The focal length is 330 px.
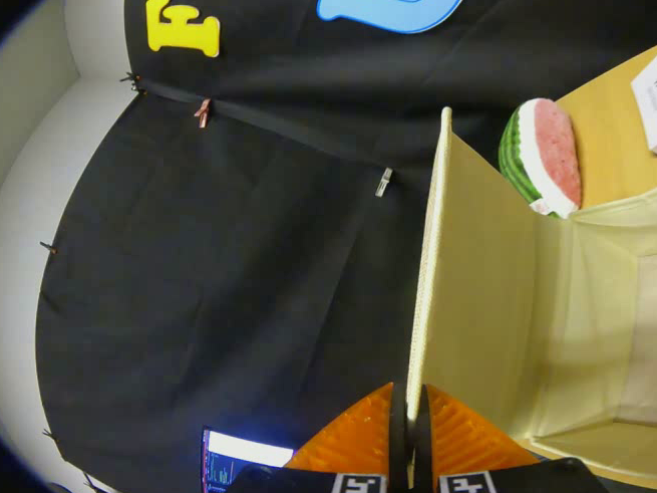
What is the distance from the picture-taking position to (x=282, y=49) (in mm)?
783

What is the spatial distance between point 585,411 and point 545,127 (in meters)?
0.524

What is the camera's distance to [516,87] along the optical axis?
2.053ft

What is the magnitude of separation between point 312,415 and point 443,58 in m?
1.207

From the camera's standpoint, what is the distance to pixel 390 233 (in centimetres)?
105.7

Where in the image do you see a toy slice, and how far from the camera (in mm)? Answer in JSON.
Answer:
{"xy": [542, 156], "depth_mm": 442}

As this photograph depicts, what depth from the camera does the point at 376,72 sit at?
2.523ft

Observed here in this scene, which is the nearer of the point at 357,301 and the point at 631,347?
the point at 631,347

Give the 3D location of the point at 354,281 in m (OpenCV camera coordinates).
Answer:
(0.079, 0.125, 1.023)

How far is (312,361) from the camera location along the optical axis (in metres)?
0.959

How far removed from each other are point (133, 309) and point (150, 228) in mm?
310

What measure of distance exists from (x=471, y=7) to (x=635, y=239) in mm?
628

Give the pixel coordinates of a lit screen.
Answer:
(234,465)

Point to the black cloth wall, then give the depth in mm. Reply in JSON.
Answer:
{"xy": [215, 278], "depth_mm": 995}

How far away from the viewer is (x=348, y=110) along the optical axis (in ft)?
3.124

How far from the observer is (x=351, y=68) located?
0.784 metres

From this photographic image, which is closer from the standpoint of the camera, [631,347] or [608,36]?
[631,347]

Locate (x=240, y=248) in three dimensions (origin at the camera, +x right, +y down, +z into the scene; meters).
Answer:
(-0.283, 0.006, 1.023)

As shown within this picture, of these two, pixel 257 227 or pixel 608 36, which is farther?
pixel 257 227

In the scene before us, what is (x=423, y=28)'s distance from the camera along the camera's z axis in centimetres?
57.8
